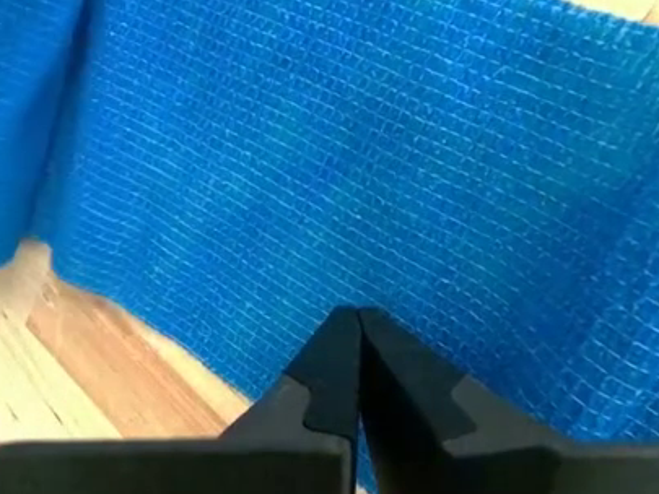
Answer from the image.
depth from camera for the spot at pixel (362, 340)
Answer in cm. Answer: About 9.0 centimeters from the camera.
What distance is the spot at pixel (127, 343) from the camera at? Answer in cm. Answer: The depth is 13.7 centimeters.
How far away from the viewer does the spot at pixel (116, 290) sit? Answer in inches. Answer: Looks like 5.4 inches.
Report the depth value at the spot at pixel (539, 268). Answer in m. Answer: The camera is 0.093 meters from the spot at pixel (539, 268).
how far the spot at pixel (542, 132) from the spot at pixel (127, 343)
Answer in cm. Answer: It's about 11.0 centimeters.
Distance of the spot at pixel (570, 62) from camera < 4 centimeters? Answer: No
